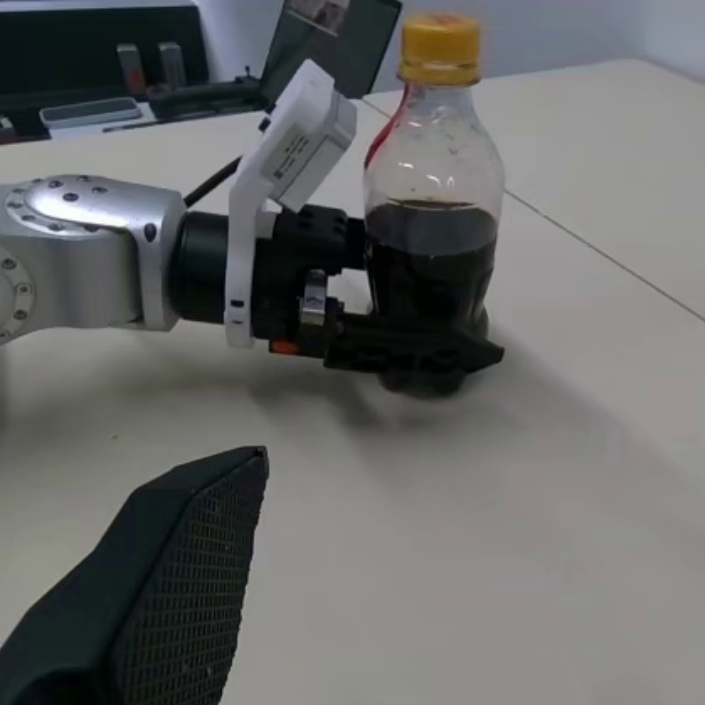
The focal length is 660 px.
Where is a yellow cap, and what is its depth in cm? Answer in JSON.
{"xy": [439, 42], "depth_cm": 24.6}
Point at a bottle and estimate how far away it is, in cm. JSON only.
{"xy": [433, 172], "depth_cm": 26.5}
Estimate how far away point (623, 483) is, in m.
0.29
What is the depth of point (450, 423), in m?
0.32
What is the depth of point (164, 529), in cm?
7.0
